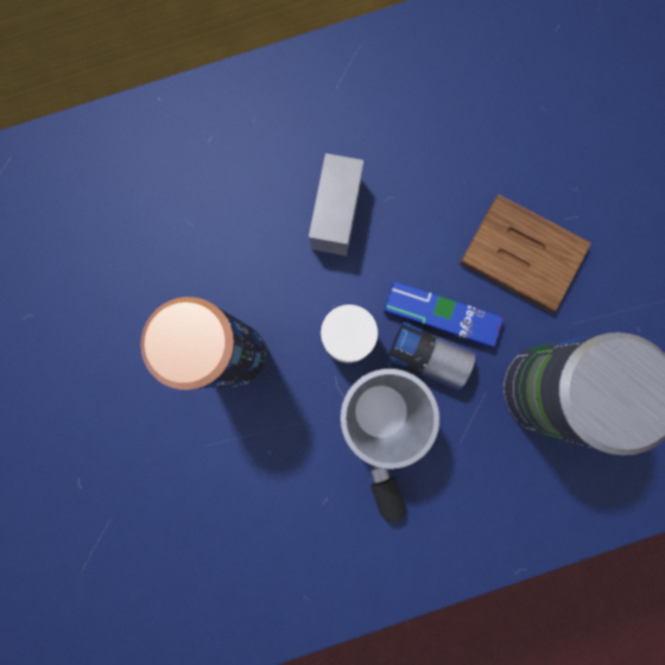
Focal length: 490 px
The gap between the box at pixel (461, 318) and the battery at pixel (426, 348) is 5 mm.
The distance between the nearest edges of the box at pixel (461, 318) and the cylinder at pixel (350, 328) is 15 mm.
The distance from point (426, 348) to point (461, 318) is 45 mm.
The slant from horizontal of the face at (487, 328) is 0 deg.
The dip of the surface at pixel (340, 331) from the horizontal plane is 0 deg.
